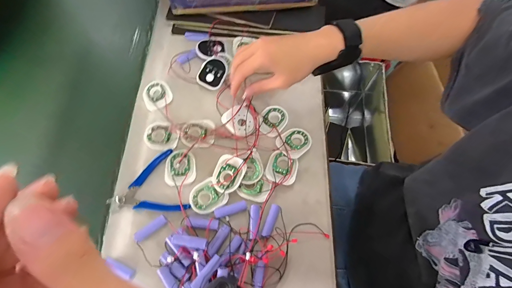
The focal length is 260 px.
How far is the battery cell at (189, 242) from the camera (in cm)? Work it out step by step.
Edge pixels: (171, 239), (206, 244)
Actual size parallel to the image plane: about 5.1 cm
Apparent size = sqrt((206 - 171)^2 + (244 - 239)^2) = 35 px
Depth = focal length * actual size / apparent size = 260 * 5.1 / 35 = 37.9 cm
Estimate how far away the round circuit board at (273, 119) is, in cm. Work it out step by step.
Edge pixels: (273, 105), (273, 137)
Actual size parallel to the image plane: about 5.5 cm
Apparent size = 137 - 105 = 32 px
Depth = focal length * actual size / apparent size = 260 * 5.5 / 32 = 44.7 cm
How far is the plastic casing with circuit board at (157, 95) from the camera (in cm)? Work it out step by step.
Edge pixels: (144, 101), (170, 88)
Actual size parallel to the image plane: about 5.3 cm
Apparent size = sqrt((170 - 144)^2 + (101 - 88)^2) = 29 px
Depth = focal length * actual size / apparent size = 260 * 5.3 / 29 = 47.5 cm
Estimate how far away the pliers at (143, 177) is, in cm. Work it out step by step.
Edge pixels: (118, 206), (190, 206)
Actual size parallel to the image plane: about 11.4 cm
Apparent size = 190 - 118 = 72 px
Depth = focal length * actual size / apparent size = 260 * 11.4 / 72 = 41.2 cm
